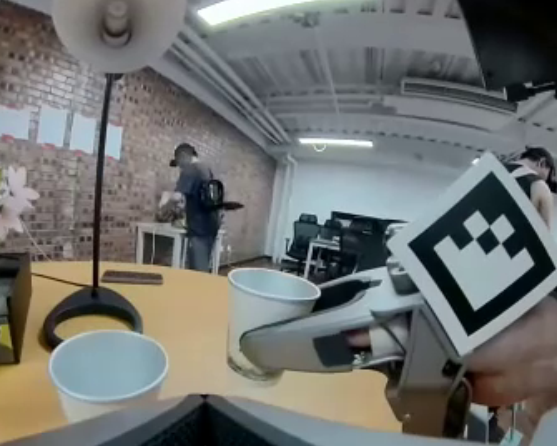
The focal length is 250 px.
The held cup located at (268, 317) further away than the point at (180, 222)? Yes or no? No
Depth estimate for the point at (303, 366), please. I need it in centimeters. 14.2 cm
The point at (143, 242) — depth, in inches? 87.6 in
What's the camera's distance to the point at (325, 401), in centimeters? 24.6 cm
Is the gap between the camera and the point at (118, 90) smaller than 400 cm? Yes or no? Yes
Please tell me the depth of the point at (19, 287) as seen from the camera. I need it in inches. 7.4 in
